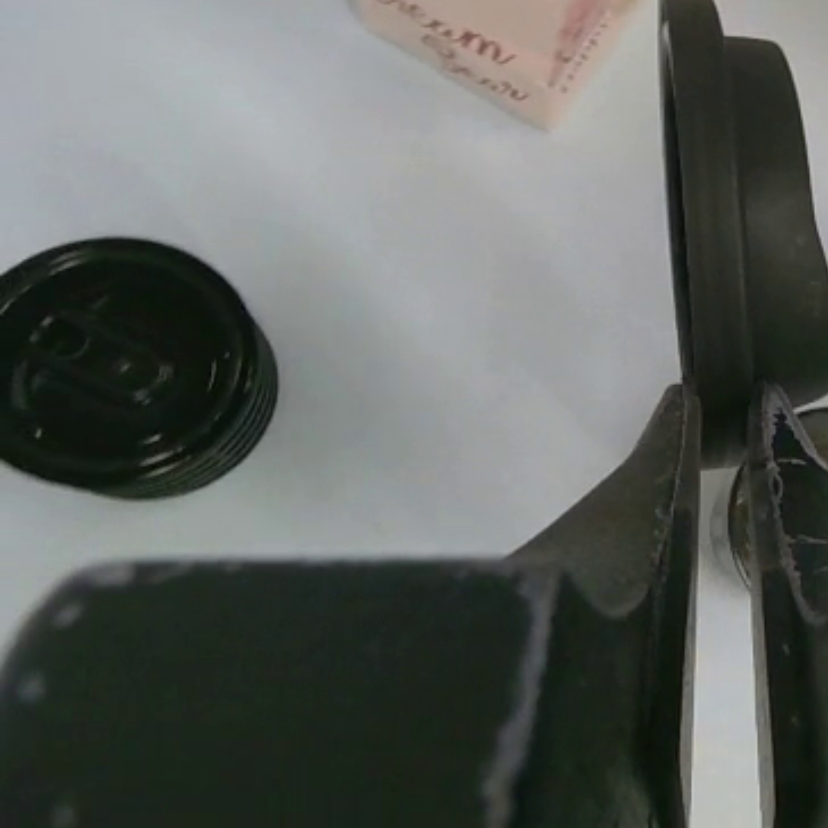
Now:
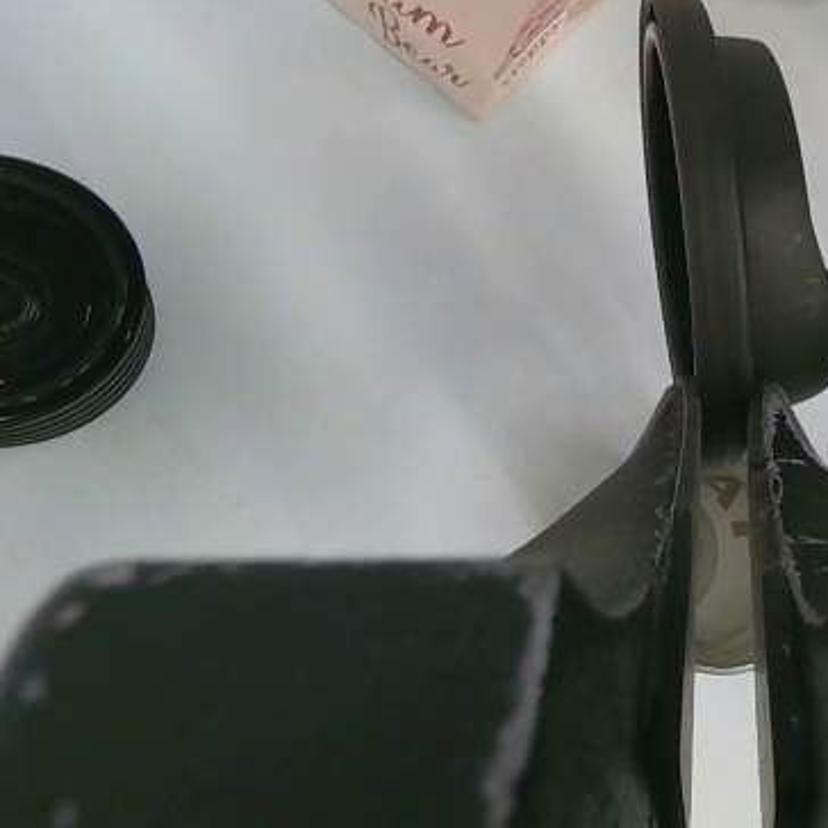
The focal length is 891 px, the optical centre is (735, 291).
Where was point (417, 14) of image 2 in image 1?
[466, 38]
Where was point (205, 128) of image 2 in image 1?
[296, 182]
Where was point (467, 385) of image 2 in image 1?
[570, 388]
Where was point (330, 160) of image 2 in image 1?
[412, 192]
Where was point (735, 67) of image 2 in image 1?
moved
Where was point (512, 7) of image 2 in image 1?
[549, 15]
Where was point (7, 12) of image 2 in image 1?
[115, 107]
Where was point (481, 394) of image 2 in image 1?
[584, 395]
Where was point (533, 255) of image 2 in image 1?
[616, 253]
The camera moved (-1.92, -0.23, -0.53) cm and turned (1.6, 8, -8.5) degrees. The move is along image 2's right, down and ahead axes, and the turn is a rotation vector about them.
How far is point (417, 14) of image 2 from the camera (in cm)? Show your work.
Match in image 1: (466, 38)
Lens distortion: small
With the camera's turn undone = (466, 38) rotated by (-1.6, -8, 8.5) degrees = (368, 5)
Shift in x = 368 - 417 = -49 px
Pixels from centre = 368 - 735 = -367 px
Depth = (focal length · move right - pixels from centre · move ahead) / shift = (891 · (-1.92) - (-367) · (-0.53)) / (-49) = (-1710.72 - 194.51) / (-49) = -1905.23 / (-49) = 38.9 cm
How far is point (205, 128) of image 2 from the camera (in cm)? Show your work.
Match in image 1: (296, 182)
Lens distortion: small
With the camera's turn undone = (296, 182) rotated by (-1.6, -8, 8.5) degrees = (153, 121)
Shift in x = 153 - 205 = -52 px
Pixels from centre = 153 - 735 = -582 px
Depth = (focal length · move right - pixels from centre · move ahead) / shift = (891 · (-1.92) - (-582) · (-0.53)) / (-52) = (-1710.72 - 308.46) / (-52) = -2019.18 / (-52) = 38.8 cm
